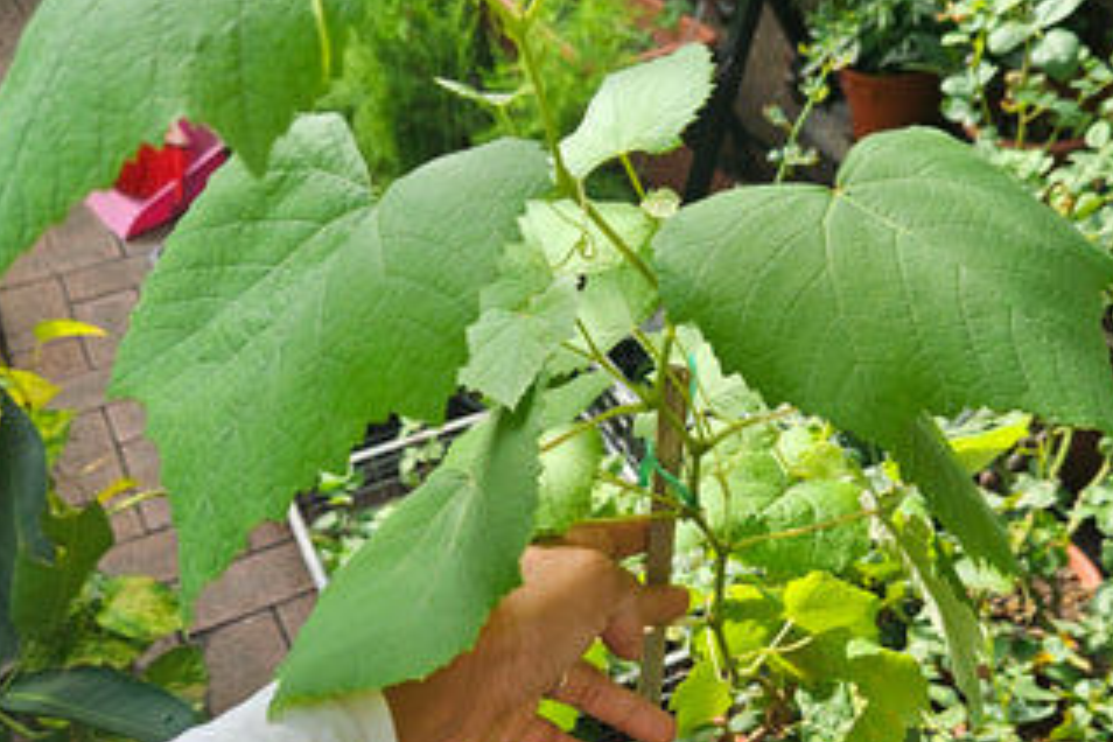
length (the large green leaf at (309, 320)): 191 millimetres
the large green leaf at (309, 320) depth value: 745 millimetres
